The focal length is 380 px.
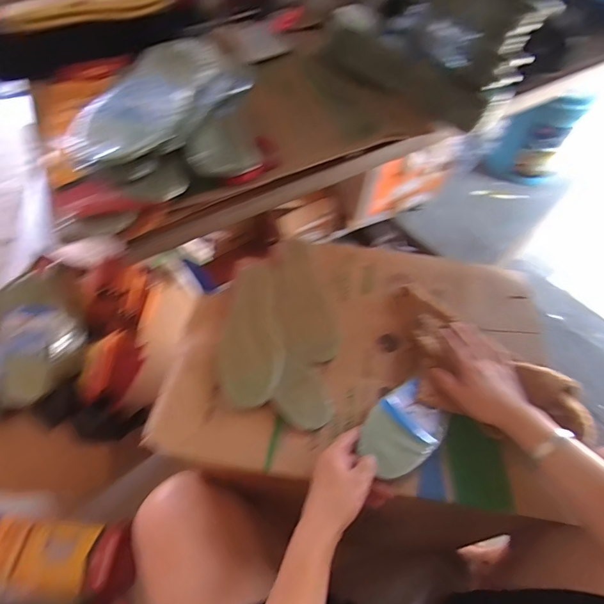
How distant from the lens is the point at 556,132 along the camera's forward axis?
4.522 ft

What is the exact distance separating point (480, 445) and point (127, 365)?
0.615m

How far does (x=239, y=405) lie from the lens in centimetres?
52.1

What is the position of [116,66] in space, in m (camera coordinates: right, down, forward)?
(-0.239, -0.304, 0.495)

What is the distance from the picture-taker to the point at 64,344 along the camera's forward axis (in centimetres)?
77.5

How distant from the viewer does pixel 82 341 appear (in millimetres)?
804

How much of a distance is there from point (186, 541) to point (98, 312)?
0.545m

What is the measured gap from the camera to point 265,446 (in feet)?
1.607

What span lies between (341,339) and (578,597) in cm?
41.0

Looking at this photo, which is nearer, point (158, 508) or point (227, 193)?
point (227, 193)

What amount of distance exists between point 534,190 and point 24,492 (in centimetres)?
200.9

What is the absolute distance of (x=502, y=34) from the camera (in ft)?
1.367

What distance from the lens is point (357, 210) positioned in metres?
1.161

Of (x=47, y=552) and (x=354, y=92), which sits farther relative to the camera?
(x=47, y=552)

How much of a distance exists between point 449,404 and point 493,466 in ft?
0.290

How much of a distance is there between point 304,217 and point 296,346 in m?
0.674

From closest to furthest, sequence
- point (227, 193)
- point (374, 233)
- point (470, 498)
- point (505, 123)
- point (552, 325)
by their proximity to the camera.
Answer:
point (227, 193)
point (470, 498)
point (552, 325)
point (374, 233)
point (505, 123)

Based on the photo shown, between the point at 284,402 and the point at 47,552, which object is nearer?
the point at 284,402

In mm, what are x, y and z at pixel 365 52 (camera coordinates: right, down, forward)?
(78, -309, 474)

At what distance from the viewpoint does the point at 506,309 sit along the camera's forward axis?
65.9 centimetres

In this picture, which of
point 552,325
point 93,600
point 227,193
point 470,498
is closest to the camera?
point 227,193

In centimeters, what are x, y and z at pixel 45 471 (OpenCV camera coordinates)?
(-51.7, 34.2, 77.2)

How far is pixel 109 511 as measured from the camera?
804mm
